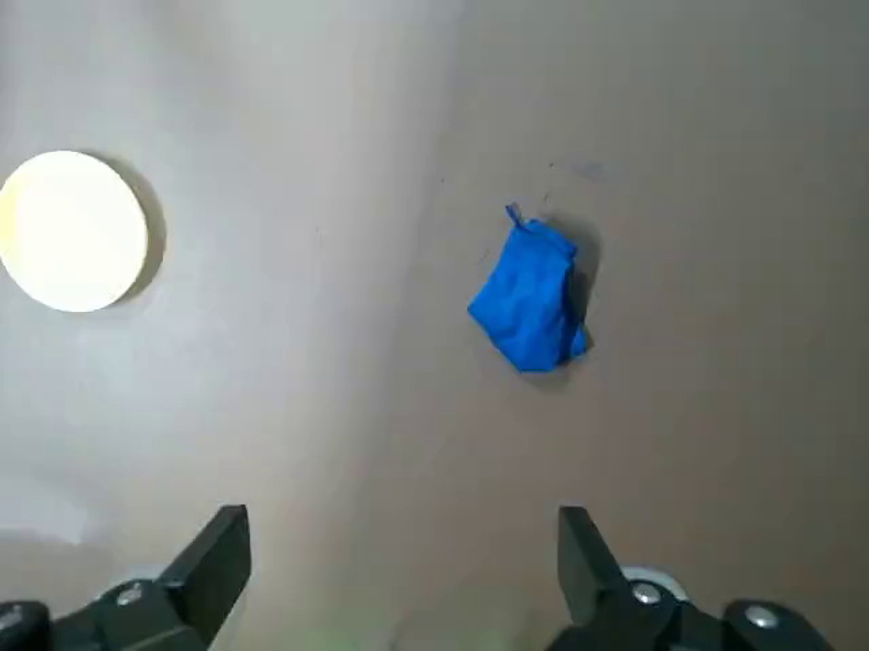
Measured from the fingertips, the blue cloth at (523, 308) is 45 cm away.
